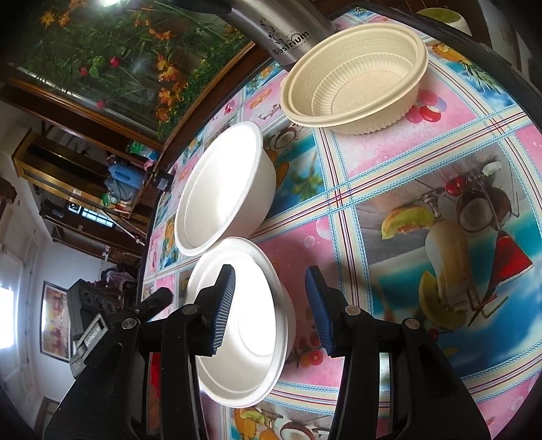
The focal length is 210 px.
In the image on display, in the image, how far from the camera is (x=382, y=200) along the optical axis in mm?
127

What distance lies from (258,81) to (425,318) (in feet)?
1.55

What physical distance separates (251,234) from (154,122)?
1.49 m

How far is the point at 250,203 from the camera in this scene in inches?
6.34

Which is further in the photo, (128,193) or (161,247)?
(128,193)

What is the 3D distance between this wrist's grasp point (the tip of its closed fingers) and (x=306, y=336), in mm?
54

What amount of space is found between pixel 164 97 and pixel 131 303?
1.32 metres

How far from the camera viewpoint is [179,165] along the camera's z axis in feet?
1.94

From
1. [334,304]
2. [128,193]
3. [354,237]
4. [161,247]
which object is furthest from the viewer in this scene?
[128,193]

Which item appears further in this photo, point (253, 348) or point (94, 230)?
point (94, 230)

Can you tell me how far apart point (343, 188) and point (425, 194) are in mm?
65

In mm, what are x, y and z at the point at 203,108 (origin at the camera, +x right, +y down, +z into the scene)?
(-407, -696, 1110)

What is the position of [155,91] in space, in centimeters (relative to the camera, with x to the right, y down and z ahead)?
(-72.6, -83.3, 99.6)

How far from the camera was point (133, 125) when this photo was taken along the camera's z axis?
1.19 metres

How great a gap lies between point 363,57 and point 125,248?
11.157 ft

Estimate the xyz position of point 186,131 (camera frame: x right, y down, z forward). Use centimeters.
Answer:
(-55.7, -60.8, 124.6)

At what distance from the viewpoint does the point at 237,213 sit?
0.15 metres

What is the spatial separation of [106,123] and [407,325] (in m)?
1.77

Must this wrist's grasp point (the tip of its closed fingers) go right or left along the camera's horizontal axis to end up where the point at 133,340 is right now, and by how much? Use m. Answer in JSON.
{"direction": "left", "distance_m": 0.051}

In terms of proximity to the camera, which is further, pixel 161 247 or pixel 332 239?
pixel 161 247

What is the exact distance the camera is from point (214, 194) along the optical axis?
26.9 cm

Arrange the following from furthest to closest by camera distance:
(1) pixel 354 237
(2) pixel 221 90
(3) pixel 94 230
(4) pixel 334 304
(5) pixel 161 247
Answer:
(3) pixel 94 230 > (2) pixel 221 90 > (5) pixel 161 247 > (1) pixel 354 237 > (4) pixel 334 304

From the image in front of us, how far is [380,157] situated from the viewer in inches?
5.42

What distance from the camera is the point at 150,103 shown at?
107.1 cm

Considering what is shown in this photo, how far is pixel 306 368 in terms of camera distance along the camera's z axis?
12.2 centimetres

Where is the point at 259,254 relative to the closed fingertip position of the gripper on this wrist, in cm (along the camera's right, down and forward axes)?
(-0.7, -1.6, 0.2)

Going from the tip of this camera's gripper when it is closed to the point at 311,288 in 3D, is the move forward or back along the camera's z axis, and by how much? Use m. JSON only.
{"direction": "back", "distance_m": 0.028}
